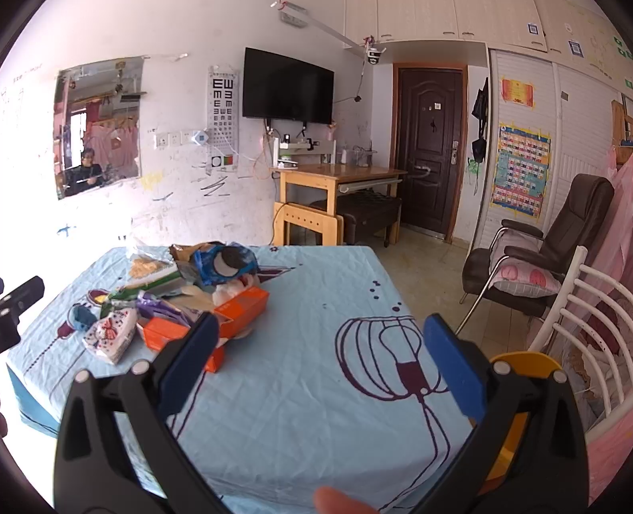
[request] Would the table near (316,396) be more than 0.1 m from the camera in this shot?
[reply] Yep.
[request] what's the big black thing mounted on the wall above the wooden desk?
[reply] a flat-screen tv
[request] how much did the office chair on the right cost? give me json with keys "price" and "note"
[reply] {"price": null, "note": "can't tell what the chair cost from a photo"}
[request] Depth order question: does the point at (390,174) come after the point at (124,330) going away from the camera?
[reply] Yep.
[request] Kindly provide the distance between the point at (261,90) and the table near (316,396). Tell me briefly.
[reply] About 1.86 m apart.
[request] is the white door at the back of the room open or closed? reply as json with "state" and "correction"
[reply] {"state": "closed", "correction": "the door at the back is dark brown, not white"}
